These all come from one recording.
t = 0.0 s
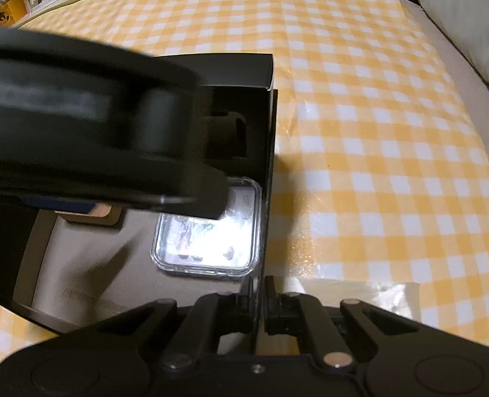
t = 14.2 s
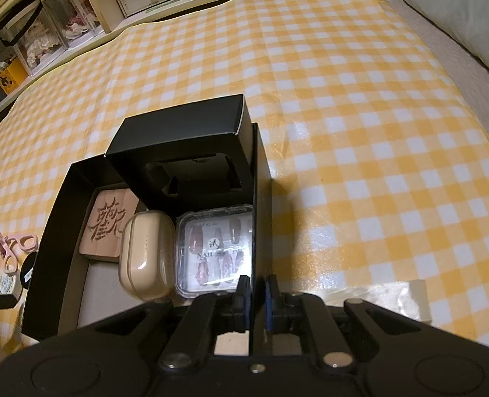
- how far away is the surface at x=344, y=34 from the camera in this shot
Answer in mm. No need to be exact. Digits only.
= 347
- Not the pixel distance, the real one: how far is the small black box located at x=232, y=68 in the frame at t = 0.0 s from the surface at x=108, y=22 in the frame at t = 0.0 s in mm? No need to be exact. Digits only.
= 394
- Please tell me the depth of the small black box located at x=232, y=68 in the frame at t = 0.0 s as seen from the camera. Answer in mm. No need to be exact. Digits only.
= 138
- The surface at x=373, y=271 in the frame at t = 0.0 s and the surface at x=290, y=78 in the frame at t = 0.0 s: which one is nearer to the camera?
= surface at x=373, y=271 in the frame at t = 0.0 s
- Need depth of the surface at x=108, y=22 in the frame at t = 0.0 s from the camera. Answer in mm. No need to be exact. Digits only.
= 357
